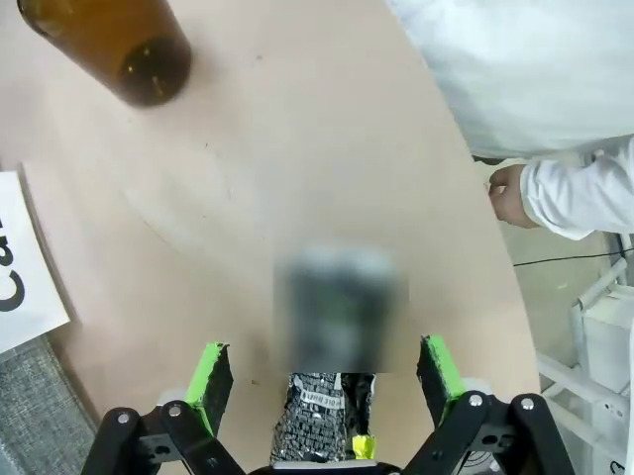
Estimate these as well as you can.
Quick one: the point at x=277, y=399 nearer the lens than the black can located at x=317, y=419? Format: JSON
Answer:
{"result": false}
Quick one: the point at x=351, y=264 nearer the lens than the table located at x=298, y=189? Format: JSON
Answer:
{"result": true}
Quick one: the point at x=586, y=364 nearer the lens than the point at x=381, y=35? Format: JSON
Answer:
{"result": false}
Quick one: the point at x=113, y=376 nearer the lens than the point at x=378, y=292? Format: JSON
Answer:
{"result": false}
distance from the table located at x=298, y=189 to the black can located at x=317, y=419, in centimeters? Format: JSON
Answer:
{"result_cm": 12.1}
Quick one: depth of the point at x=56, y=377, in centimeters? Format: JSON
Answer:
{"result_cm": 17.3}
